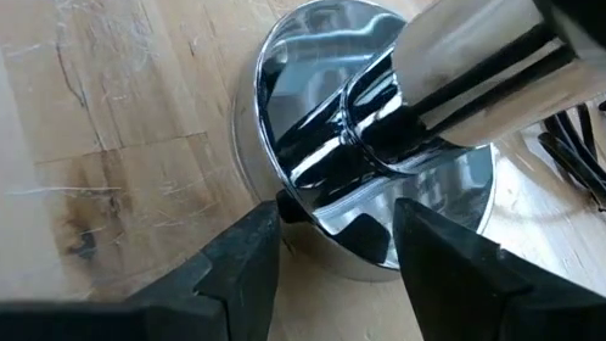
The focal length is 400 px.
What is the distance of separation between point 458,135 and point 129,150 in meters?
0.084

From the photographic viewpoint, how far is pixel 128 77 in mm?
114

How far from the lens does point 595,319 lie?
0.043 m

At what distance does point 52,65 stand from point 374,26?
0.103 m

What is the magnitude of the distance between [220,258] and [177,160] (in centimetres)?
5.0

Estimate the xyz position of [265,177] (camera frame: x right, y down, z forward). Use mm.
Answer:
(-11, 2, 113)

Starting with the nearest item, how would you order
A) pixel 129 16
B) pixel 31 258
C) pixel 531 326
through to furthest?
pixel 531 326 → pixel 31 258 → pixel 129 16

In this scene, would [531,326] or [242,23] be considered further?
[242,23]

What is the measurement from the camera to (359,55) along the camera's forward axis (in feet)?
0.438

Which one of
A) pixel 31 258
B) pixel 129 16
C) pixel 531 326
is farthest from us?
pixel 129 16

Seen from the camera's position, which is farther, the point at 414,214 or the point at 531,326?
the point at 414,214

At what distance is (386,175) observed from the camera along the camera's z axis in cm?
10.6

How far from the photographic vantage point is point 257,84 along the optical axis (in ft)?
0.379

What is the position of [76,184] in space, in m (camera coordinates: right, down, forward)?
(-0.056, 0.003, 0.096)

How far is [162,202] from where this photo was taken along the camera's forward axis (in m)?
0.105

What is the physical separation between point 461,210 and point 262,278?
8.2 centimetres

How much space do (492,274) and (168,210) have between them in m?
0.078

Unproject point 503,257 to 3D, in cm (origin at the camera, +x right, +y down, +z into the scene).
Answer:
(3.6, 1.6, 7.0)

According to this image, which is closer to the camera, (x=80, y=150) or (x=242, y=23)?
(x=80, y=150)

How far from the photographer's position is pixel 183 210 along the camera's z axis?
106mm

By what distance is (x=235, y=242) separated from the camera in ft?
0.252

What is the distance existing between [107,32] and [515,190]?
7.15 inches

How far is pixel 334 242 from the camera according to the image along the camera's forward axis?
0.108m
